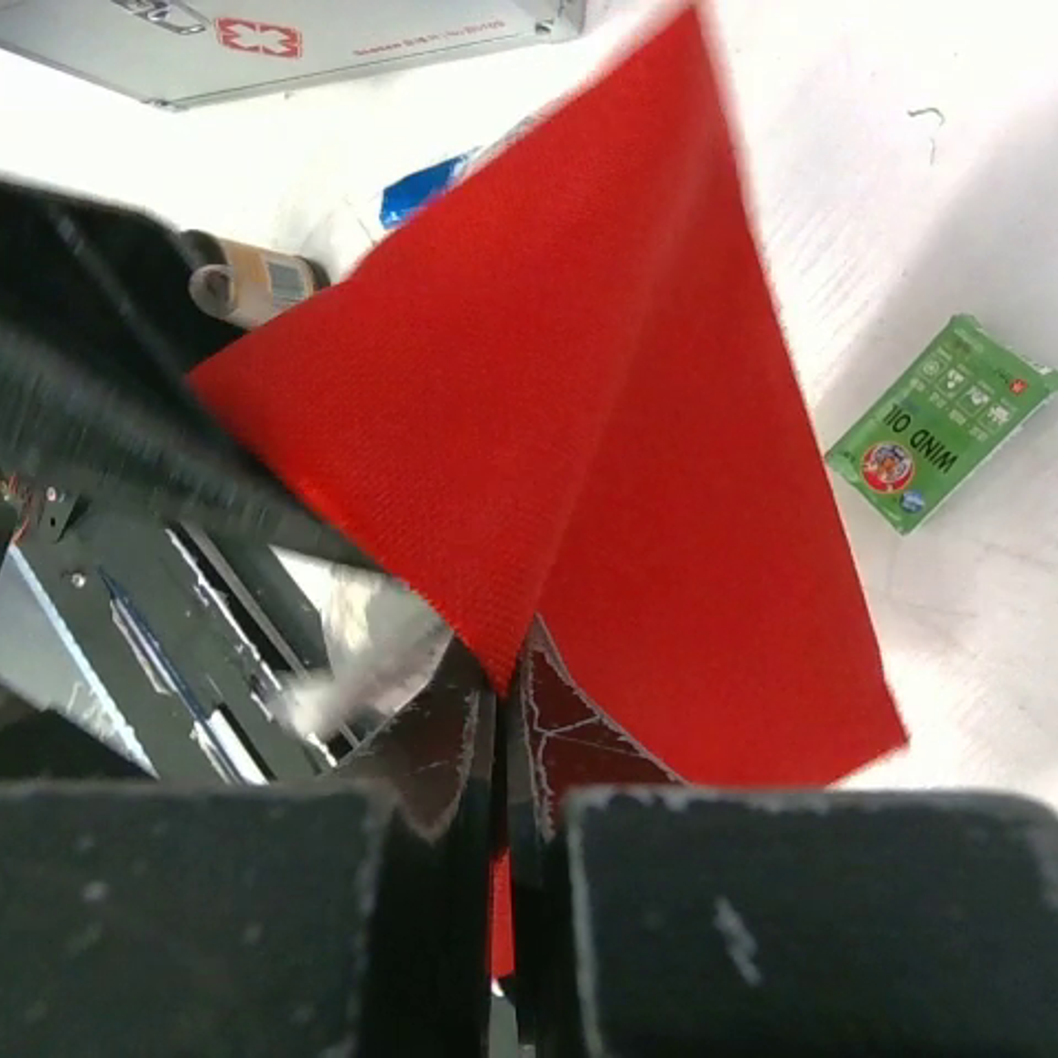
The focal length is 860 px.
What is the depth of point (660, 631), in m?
0.163
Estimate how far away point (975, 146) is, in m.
0.252
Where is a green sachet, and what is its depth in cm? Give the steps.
Location: (968, 391)
Endpoints: (870, 501), (1010, 351)
Size in pixels = √((1010 − 870)² + (501 − 351)²) = 205 px
Actual size ≈ 5.5 cm
Depth = focal length × actual size / size in pixels = 860 × 5.5 / 205 = 23.1 cm
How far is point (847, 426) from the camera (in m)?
0.278
